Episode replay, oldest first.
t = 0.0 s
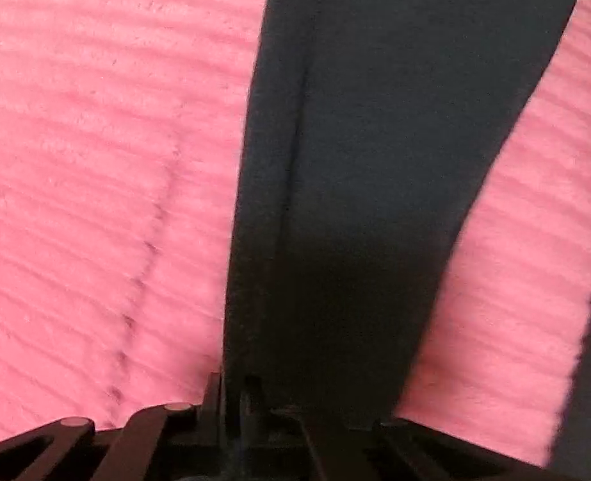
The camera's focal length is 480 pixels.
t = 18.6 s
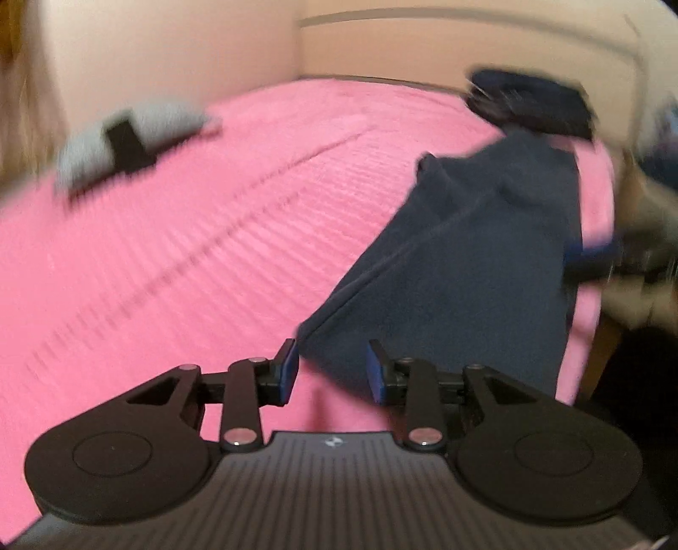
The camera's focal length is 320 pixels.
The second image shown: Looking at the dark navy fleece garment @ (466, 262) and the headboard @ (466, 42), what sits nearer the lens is the dark navy fleece garment.
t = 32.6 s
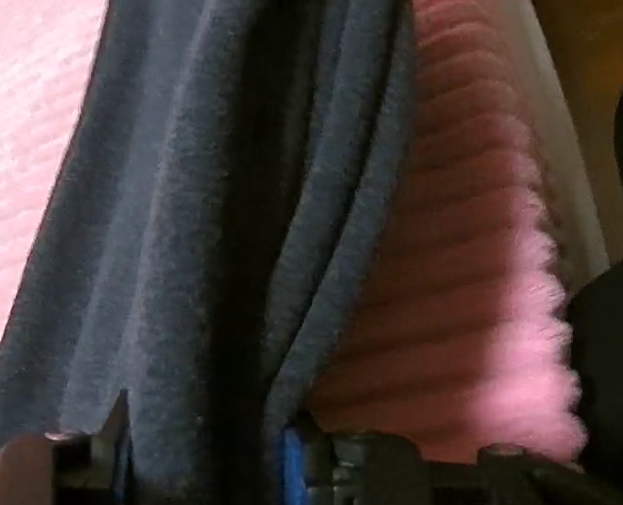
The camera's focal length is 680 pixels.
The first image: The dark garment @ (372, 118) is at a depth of 19.6 centimetres.
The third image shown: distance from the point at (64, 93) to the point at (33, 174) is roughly 6.7 centimetres
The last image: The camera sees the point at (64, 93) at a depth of 43.8 centimetres.
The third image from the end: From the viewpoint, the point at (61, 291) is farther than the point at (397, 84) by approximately 3.3 centimetres.
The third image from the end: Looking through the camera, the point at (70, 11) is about 24.7 centimetres away.
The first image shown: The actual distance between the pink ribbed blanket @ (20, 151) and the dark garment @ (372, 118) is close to 19.4 centimetres.
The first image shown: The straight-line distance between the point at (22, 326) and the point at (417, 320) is 20.4 centimetres.
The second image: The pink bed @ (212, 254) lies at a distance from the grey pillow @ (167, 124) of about 50.1 centimetres.
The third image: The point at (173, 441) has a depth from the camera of 11.7 centimetres.
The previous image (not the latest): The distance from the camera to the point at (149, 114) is 58.1 centimetres.
